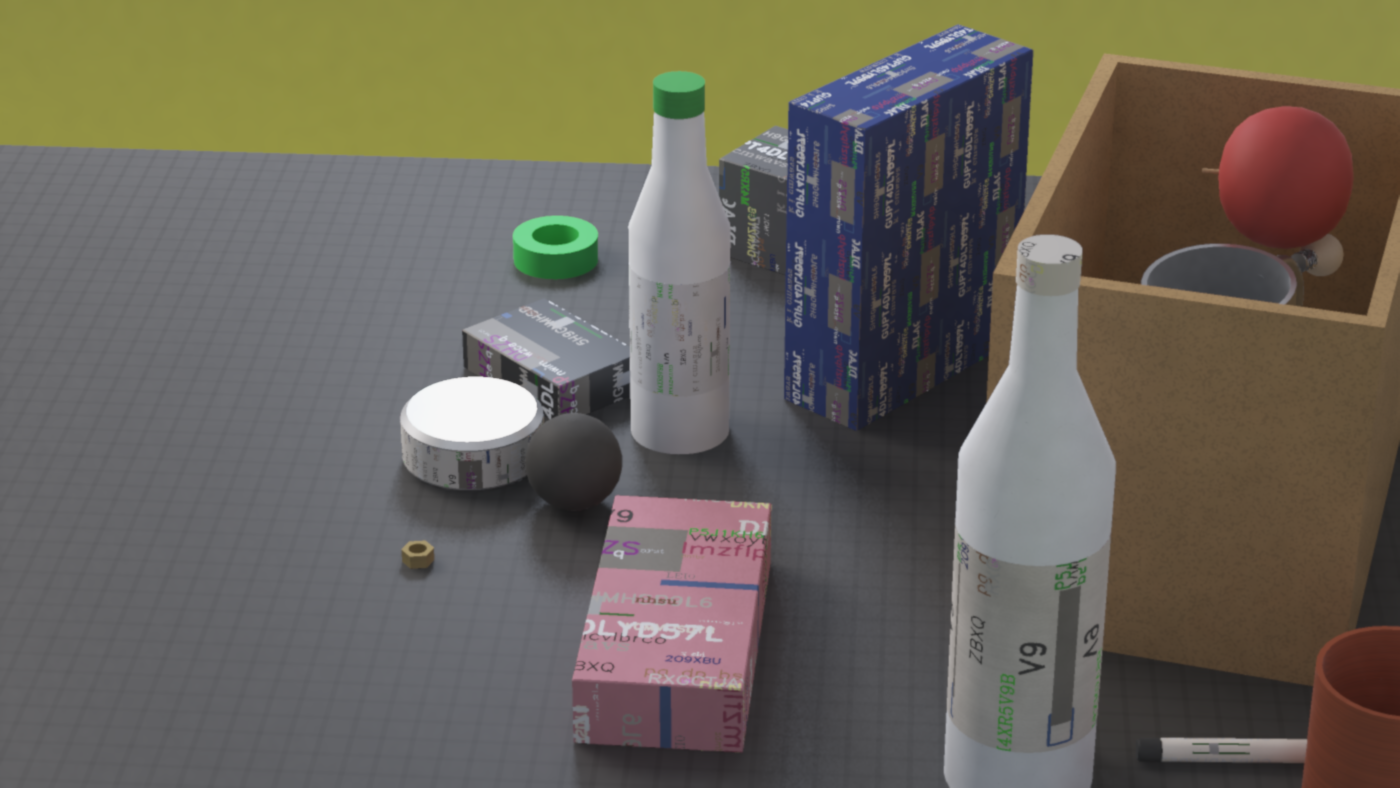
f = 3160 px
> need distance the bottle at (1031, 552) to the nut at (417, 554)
Looks like 0.42 meters.
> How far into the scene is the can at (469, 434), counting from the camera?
That's 1.86 meters.
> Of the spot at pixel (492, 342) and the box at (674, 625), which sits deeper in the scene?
It's the spot at pixel (492, 342).
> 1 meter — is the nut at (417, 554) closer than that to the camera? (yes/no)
no
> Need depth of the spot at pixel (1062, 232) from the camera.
1.77 meters or so.
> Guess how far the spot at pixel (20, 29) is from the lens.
The spot at pixel (20, 29) sits about 4.74 meters away.
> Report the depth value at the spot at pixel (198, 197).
It's 2.21 meters away.
